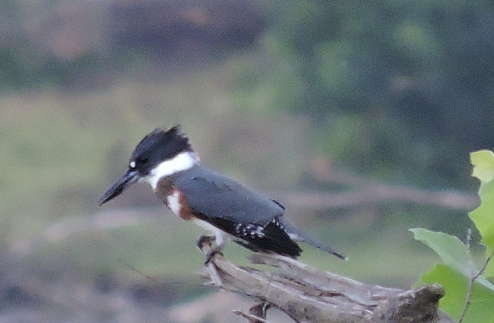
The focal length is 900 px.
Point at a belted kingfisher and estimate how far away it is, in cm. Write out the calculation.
Position in the image: (210, 197)
Edges: (133, 153), (344, 258)
Apparent size = √((344 - 133)² + (258 - 153)²) = 236 px
Real size ≈ 26.0 cm
Depth = focal length · real size / apparent size = 900 · 26.0 / 236 = 99.2 cm
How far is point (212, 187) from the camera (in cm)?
99.4
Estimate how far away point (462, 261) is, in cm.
62.9
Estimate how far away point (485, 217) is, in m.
0.616
